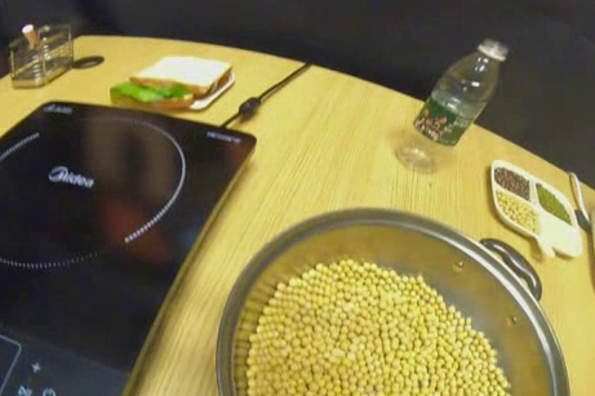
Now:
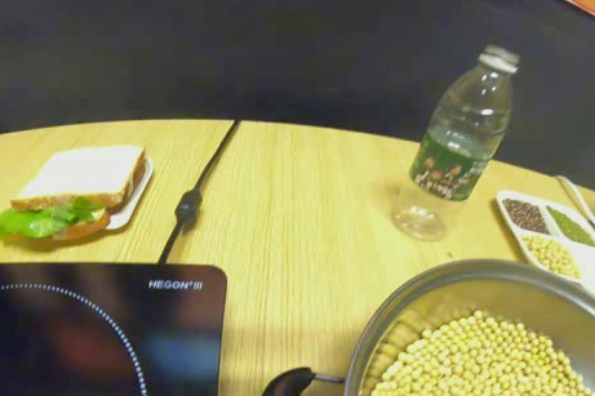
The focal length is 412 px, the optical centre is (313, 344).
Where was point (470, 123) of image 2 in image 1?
[461, 89]
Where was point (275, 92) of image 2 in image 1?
[344, 50]
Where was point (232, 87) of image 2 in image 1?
[312, 39]
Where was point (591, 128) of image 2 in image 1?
out of view
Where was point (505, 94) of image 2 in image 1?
[492, 75]
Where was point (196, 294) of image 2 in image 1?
[235, 148]
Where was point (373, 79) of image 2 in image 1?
[425, 57]
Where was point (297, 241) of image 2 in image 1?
[318, 145]
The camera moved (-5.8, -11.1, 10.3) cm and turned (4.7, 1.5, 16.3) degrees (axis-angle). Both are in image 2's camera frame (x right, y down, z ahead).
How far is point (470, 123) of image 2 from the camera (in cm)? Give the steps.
In image 1: (461, 89)
Lens distortion: too large to triangulate
Estimated depth ≈ 24.8 cm
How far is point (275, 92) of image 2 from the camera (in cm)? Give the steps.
In image 1: (344, 50)
Lens distortion: too large to triangulate
Estimated depth ≈ 43.6 cm
